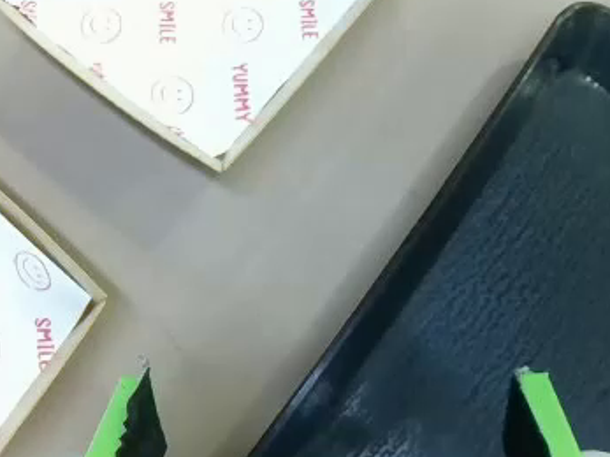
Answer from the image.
Operator: How far does point column 447, row 88 lie from the point of view of this shot (cm)? A rough figure will do. Return JSON.
Robot: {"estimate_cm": 27}
Operator: At what distance from the camera does point column 27, row 440 appear (cm)? A rough figure will do. Return JSON.
Robot: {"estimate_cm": 23}
Operator: How far does point column 443, row 292 lie from the point of view of this shot (cm)? A rough figure will do. Return JSON.
Robot: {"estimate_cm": 25}
Operator: depth from camera for point column 99, row 7
Measure in cm. A rough figure will do. Return JSON.
Robot: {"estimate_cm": 25}
Operator: What's the distance between point column 99, row 7 and point column 27, row 440 (cm)? A rough figure will do. Return JSON.
Robot: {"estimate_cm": 18}
Operator: Under 10 cm from the camera, point column 197, row 438? Return JSON.
Robot: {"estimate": false}
Operator: How far is point column 20, row 287 from me, looking through this camera (cm)? A rough figure will do. Return JSON.
Robot: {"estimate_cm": 24}
